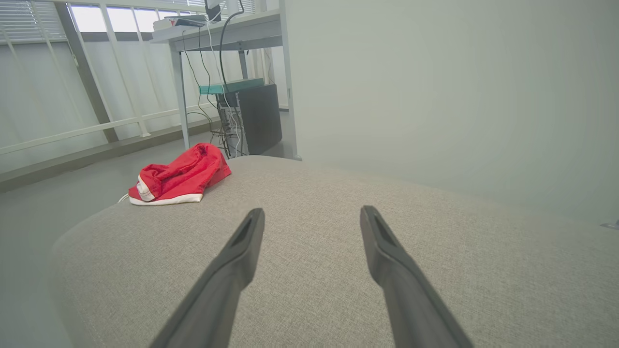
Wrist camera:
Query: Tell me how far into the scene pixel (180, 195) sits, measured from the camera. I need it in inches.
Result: 17 in
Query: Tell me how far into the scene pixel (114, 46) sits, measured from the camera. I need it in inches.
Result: 74 in
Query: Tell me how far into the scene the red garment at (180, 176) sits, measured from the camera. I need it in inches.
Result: 19 in
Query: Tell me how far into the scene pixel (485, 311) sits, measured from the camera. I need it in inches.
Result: 8 in
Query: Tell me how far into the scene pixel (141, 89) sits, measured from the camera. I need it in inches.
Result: 87 in
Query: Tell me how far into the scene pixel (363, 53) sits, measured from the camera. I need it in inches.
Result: 28 in
